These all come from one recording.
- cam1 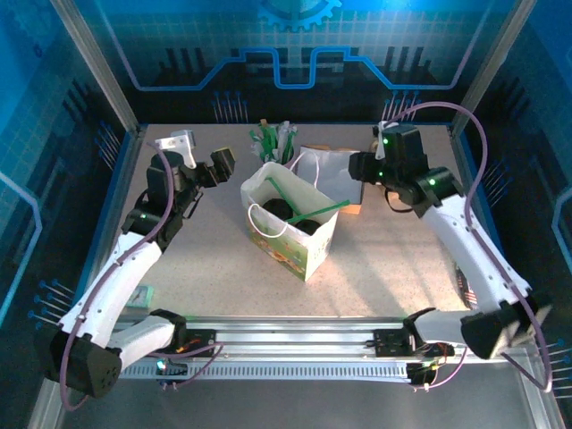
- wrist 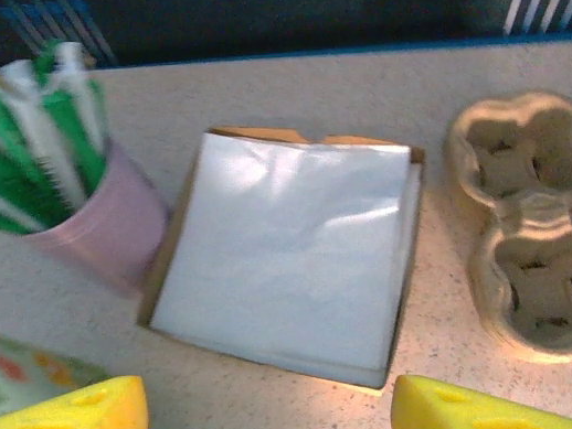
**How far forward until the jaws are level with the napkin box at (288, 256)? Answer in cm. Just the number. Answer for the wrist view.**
27.5

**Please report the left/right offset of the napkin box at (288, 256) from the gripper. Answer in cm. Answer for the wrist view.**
2.1 right

